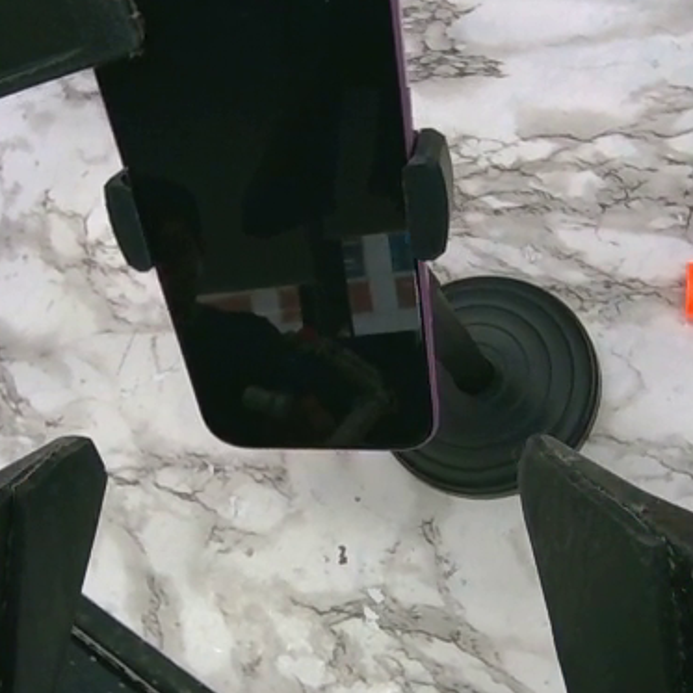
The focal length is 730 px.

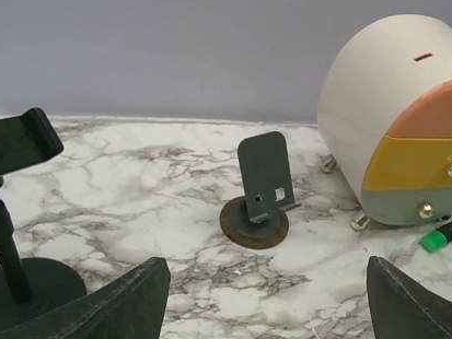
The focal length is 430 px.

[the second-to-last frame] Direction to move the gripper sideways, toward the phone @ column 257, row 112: left.
